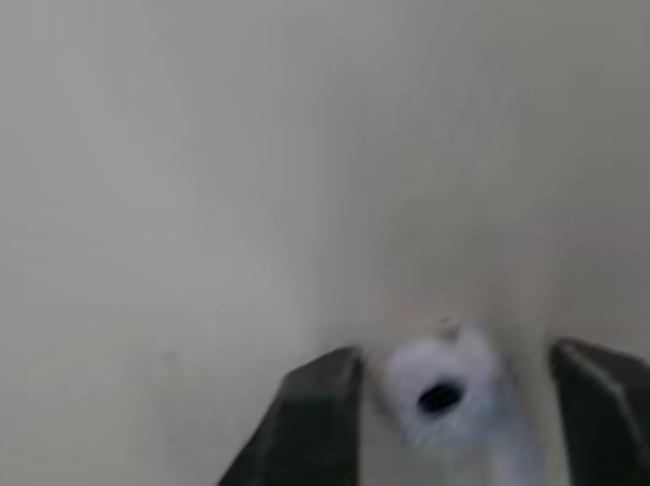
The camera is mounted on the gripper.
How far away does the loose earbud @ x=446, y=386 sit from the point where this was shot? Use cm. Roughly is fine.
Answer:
10 centimetres
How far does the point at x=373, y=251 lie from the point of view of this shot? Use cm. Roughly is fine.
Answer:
10 centimetres
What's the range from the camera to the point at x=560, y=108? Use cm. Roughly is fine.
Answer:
9 centimetres
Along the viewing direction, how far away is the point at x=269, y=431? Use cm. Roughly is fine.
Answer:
8 centimetres
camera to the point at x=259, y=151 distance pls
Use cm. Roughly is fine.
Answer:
9 centimetres
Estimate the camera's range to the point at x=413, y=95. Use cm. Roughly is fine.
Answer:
9 centimetres
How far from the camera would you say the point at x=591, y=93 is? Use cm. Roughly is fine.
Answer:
9 centimetres
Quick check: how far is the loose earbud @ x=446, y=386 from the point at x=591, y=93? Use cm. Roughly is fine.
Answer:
4 centimetres
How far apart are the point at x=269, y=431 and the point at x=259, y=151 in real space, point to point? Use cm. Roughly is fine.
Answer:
4 centimetres
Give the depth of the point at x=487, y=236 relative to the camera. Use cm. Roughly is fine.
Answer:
10 centimetres
